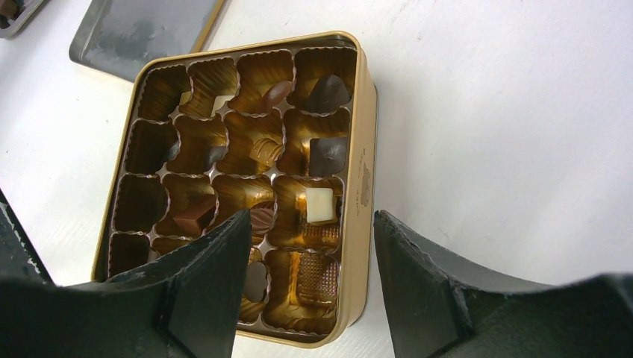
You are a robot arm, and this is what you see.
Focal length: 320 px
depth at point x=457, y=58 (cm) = 22.4
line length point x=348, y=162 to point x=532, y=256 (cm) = 12.0
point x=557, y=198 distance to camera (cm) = 18.5
